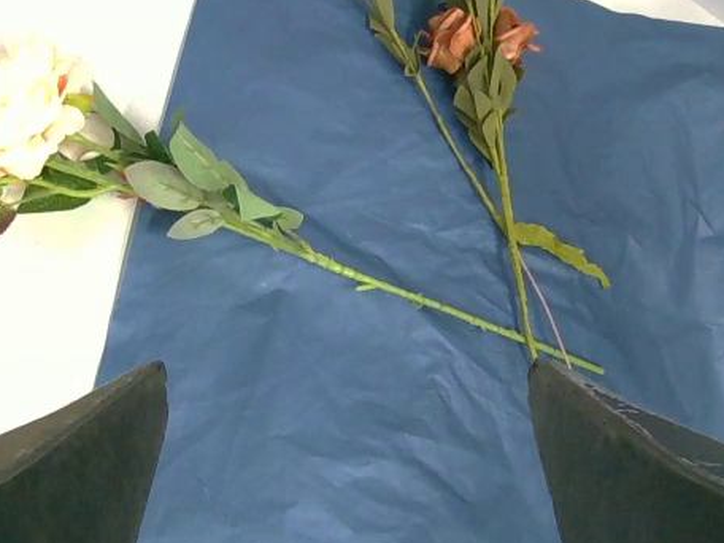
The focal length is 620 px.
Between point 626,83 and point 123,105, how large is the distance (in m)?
0.423

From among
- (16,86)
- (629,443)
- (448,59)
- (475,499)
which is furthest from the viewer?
(448,59)

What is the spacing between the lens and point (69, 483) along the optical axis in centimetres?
9.6

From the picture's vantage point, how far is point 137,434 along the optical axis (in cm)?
12.6

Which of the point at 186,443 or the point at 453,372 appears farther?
the point at 453,372

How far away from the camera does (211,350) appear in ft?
1.116

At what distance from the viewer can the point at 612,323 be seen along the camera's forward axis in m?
0.484

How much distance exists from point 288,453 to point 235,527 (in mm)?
47

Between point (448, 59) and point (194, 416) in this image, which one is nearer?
point (194, 416)

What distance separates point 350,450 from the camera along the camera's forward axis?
353 millimetres

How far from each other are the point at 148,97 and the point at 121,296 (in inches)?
4.67

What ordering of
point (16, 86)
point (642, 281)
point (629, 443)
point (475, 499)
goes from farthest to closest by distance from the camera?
point (642, 281), point (475, 499), point (16, 86), point (629, 443)

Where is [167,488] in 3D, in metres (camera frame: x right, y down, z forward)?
(-0.099, 0.111, 0.309)

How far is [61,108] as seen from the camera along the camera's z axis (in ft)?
0.942

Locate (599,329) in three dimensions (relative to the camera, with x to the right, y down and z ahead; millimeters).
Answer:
(182, 45, 477)

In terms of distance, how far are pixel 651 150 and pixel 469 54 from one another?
0.204 meters

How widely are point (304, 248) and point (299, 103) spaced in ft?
0.338

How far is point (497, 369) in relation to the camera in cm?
42.3

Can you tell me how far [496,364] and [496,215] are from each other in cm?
10.9

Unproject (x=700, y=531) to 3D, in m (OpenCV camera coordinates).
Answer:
(0.042, 0.032, 0.076)

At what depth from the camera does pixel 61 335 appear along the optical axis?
0.309m

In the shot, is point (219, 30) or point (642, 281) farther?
point (642, 281)

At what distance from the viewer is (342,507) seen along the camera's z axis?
1.113 feet
